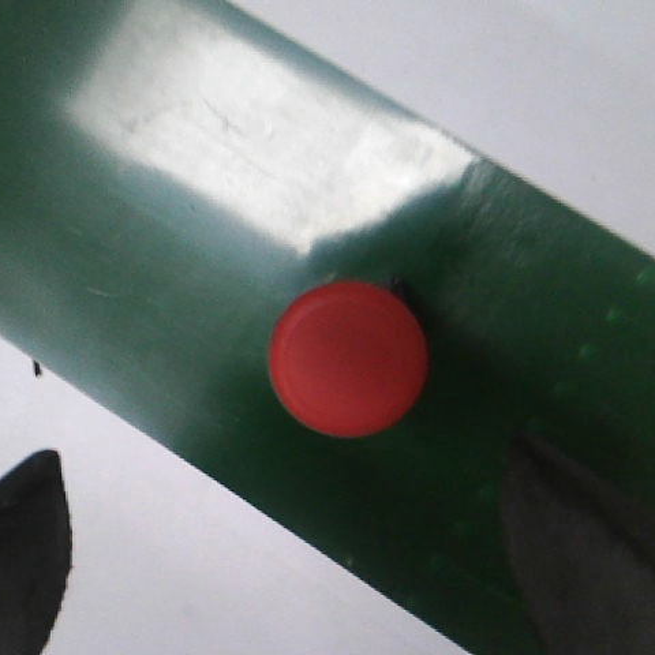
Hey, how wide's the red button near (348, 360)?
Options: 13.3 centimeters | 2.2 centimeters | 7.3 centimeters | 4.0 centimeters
4.0 centimeters
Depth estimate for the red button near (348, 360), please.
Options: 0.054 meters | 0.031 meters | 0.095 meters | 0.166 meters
0.166 meters
